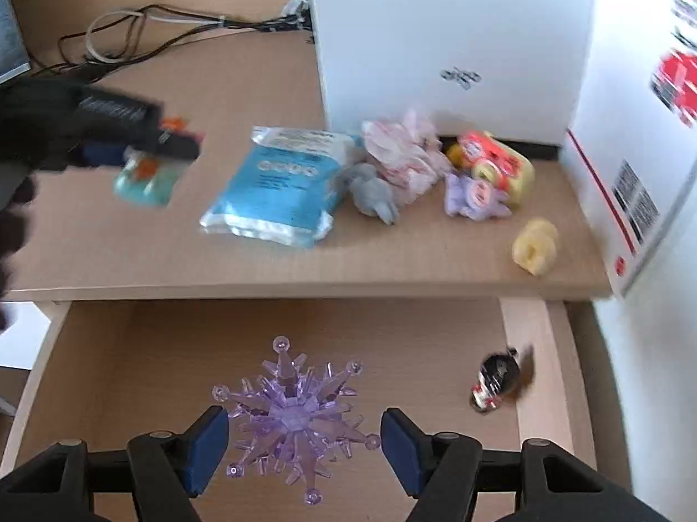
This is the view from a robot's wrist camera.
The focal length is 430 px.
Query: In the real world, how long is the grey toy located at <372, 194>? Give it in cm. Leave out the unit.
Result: 5.2
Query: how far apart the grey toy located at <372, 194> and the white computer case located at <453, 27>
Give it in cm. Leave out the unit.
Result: 14.6
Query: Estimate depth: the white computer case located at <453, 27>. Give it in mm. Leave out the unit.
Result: 242
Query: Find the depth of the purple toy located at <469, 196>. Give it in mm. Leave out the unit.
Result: 289
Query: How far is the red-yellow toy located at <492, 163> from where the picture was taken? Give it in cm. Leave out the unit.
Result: 28.1
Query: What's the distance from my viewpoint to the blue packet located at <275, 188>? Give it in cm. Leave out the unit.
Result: 28.9
